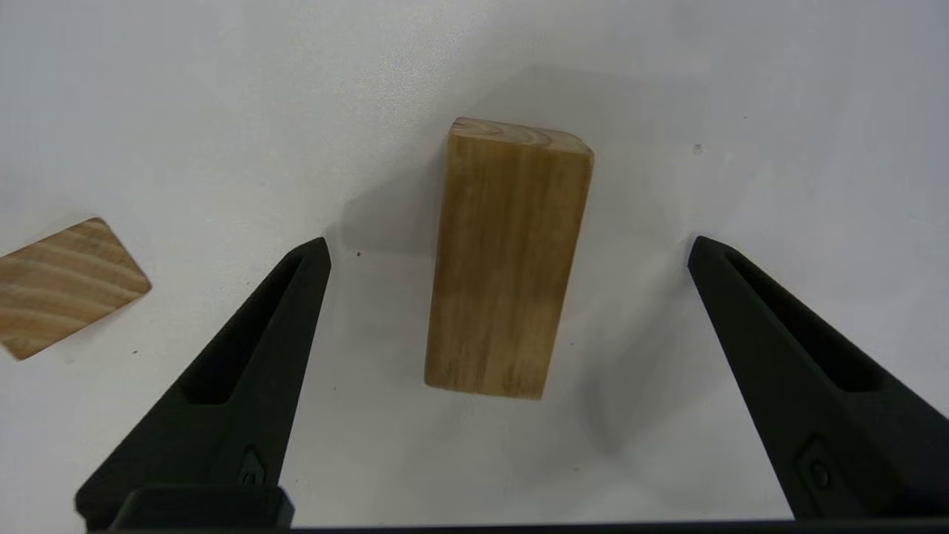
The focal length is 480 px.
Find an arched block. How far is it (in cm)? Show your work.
Pixel: (508, 260)
Edge pixels: (437, 250), (570, 270)
Size in the image = sqrt((570 - 437)^2 + (270 - 250)^2) = 134 px
Real size: about 2.9 cm
Depth = focal length * real size / size in the image = 480 * 2.9 / 134 = 10.4 cm
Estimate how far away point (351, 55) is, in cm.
11.2
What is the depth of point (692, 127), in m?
0.116
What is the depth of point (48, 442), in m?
0.166
